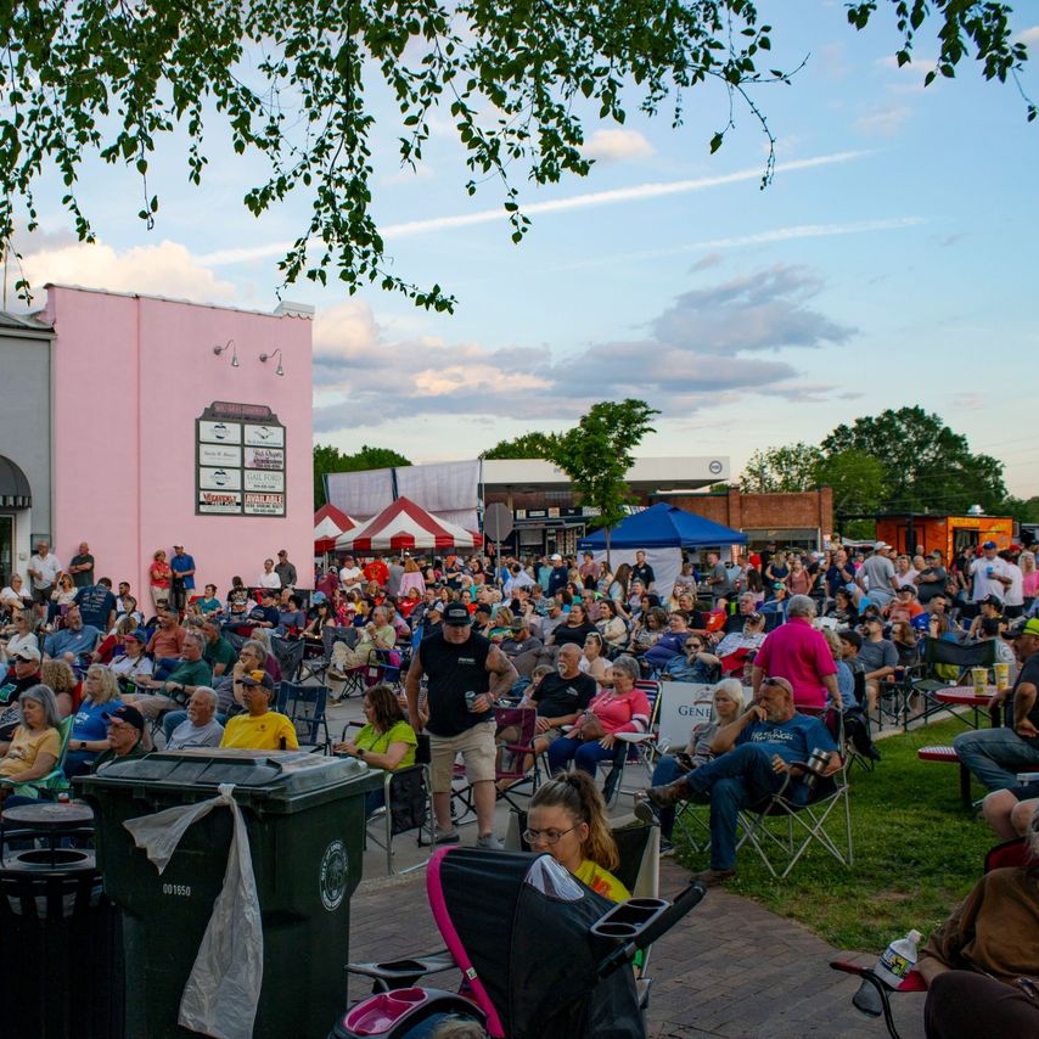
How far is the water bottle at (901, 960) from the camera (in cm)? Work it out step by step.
Edges: (910, 930), (910, 990)
Actual span: about 20.1 cm
Span in the image = 990 - 930 = 60 px
Focal length: about 1200 px
Distance from the camera = focal length * actual span / span in the image = 1200 * 20.1 / 60 = 402.0 cm
